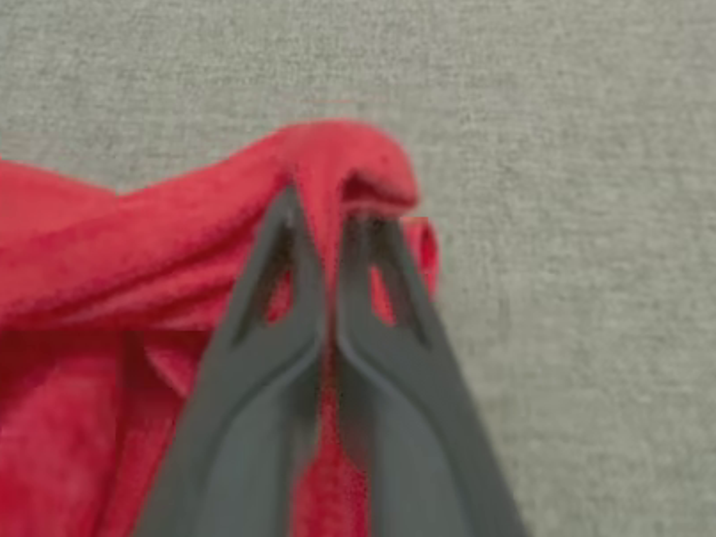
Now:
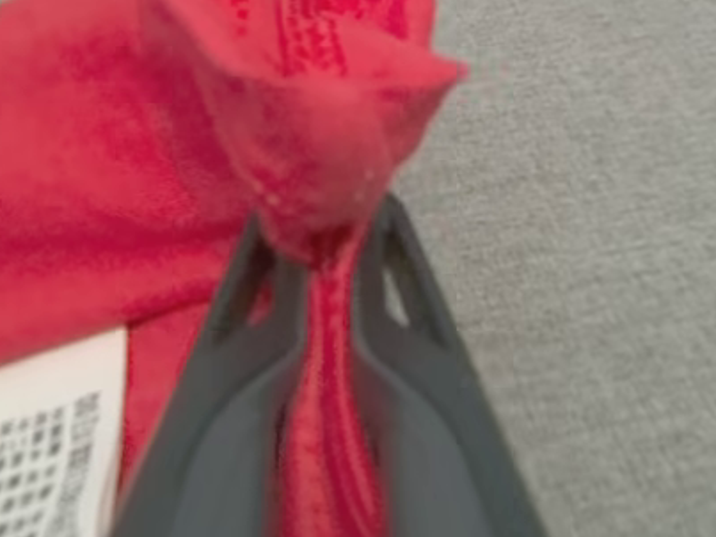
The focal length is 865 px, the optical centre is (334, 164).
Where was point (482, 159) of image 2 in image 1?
out of view
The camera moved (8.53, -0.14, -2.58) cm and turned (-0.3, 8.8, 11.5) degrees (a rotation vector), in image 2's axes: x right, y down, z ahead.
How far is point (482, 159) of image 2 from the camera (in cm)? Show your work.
Same point in image 1: out of view, so can't triangulate
Depth ≈ 18.7 cm
